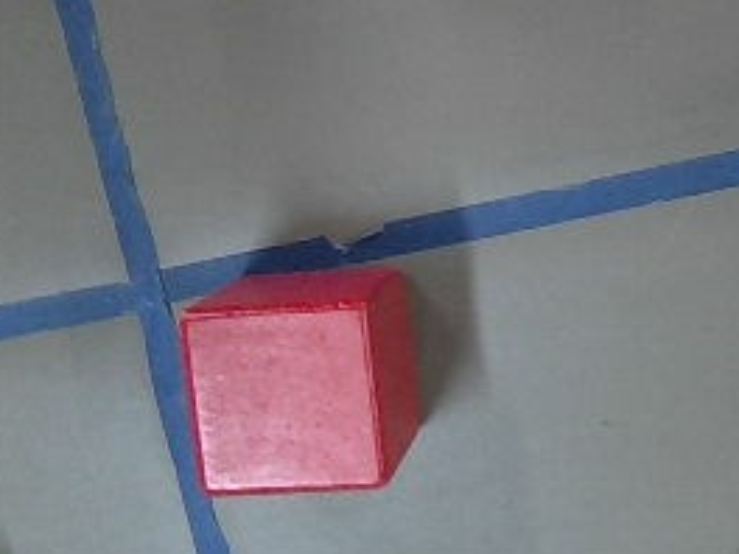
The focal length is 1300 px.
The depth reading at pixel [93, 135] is 38.2 cm.
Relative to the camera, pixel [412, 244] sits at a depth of 36.8 cm.
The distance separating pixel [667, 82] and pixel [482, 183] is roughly 5.8 cm.
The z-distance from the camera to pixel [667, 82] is 34.5 cm.
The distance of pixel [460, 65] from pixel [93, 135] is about 10.6 cm.
